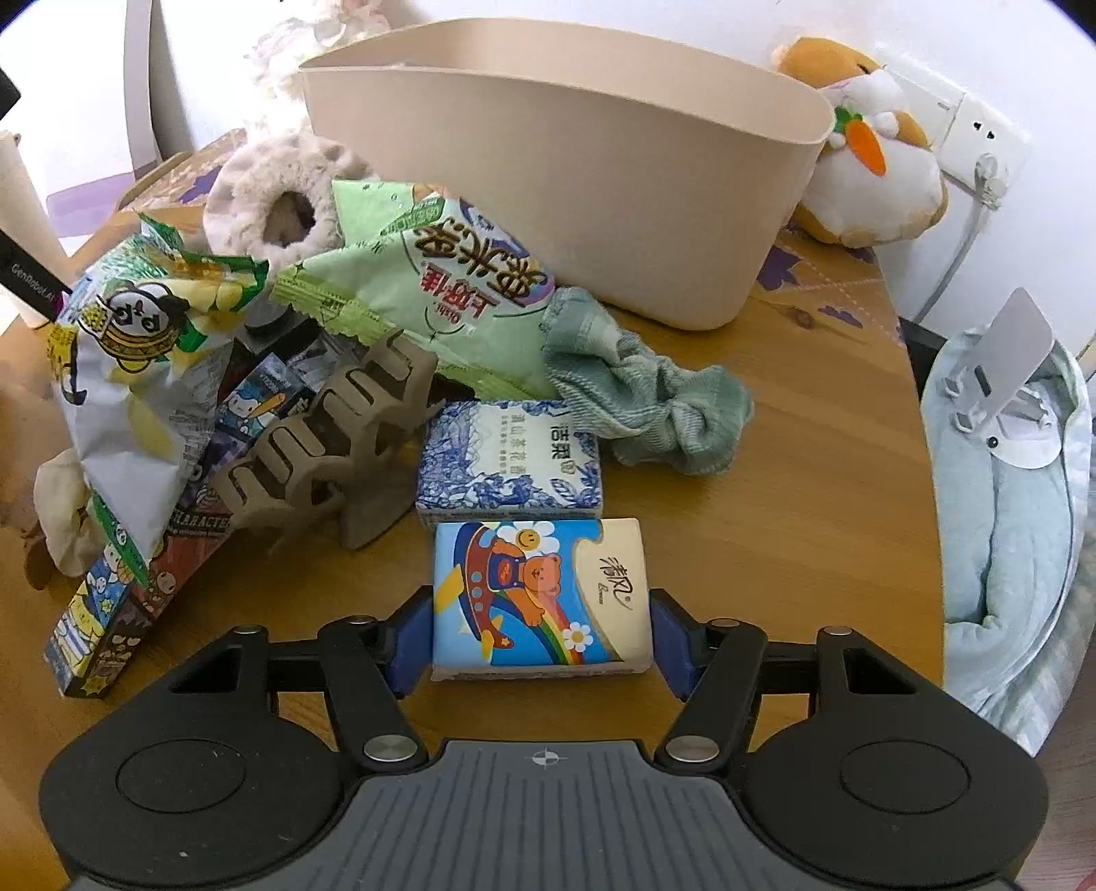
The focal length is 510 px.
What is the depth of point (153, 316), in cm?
10.2
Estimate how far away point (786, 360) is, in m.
0.24
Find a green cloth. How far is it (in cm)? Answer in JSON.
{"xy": [651, 404], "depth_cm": 16.4}
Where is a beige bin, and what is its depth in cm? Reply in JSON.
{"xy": [570, 192], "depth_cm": 19.6}
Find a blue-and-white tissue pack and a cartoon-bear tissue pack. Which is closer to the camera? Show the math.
Blue-and-white tissue pack: at (510, 456), depth ≈ 17.7 cm
Cartoon-bear tissue pack: at (536, 597), depth ≈ 12.7 cm
Compare the depths: 12.7 < 17.7
Closer: cartoon-bear tissue pack
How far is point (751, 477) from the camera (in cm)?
20.6
